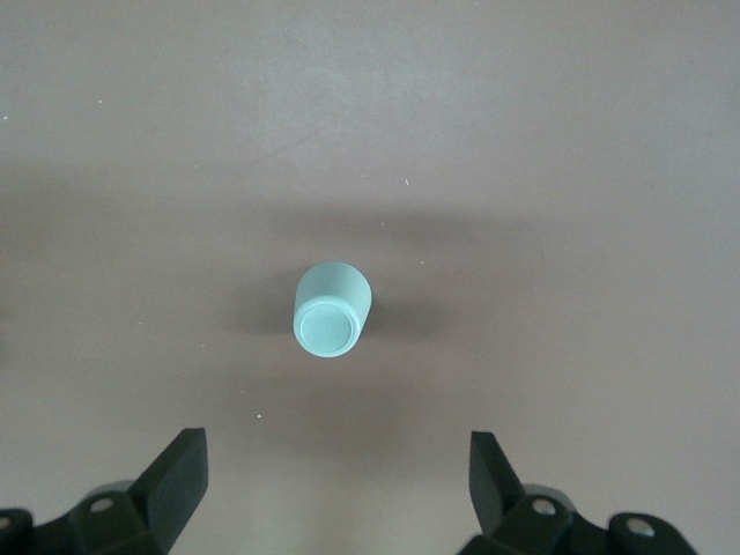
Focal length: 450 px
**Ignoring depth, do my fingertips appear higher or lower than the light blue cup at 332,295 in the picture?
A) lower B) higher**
A

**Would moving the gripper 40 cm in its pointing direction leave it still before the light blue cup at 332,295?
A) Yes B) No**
B

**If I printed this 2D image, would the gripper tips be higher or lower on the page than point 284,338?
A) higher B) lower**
B

